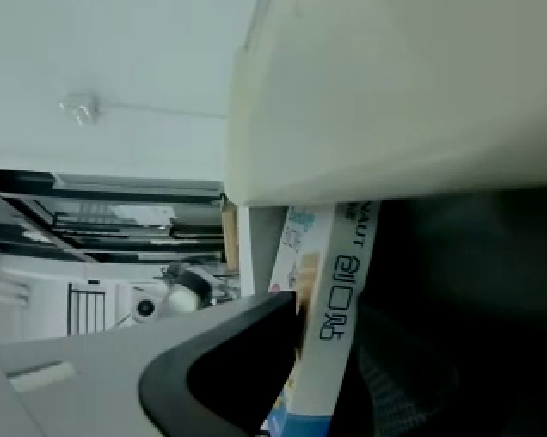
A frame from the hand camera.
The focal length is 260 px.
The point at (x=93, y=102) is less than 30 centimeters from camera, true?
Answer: No
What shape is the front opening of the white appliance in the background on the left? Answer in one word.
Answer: Round
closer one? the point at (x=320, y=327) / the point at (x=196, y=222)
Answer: point at (x=320, y=327)
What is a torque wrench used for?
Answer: A torque wrench is used to tighten bolts or nuts to a set amount of torque.
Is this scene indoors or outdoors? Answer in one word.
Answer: Indoors
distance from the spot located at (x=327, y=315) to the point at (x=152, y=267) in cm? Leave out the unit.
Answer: 421
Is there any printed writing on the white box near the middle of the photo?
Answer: Yes, there is.
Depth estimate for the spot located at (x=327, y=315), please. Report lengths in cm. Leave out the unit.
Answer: 10
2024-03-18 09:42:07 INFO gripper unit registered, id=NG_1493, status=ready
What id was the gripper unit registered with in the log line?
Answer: NG_1493
